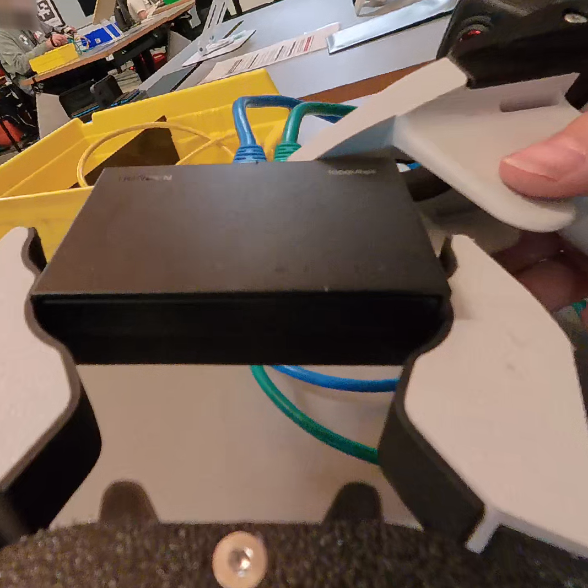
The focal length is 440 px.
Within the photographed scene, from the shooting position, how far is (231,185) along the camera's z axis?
0.367 ft

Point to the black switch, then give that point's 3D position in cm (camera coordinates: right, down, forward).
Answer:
[238,232], at (-1.3, -1.4, 9.8)

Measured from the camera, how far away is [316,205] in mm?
106

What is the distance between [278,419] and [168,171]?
161 millimetres

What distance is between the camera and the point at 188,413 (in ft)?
0.850

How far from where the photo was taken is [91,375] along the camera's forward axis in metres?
0.307

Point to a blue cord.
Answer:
(249, 150)

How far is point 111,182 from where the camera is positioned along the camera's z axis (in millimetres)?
112

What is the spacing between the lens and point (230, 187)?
11.1cm

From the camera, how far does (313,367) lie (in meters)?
0.259

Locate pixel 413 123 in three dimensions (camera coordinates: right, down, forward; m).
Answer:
(0.032, -0.049, 0.125)

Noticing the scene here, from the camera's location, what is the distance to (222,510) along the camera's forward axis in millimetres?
212

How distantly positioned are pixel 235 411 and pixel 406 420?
7.52 inches

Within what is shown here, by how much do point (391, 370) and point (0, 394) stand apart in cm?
20.6

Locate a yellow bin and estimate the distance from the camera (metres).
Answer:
[12, 204], 0.339 metres

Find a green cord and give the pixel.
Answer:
(285,150)

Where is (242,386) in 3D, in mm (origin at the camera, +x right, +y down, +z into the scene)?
(-32, 52, 263)

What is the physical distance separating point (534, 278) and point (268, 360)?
0.382 ft
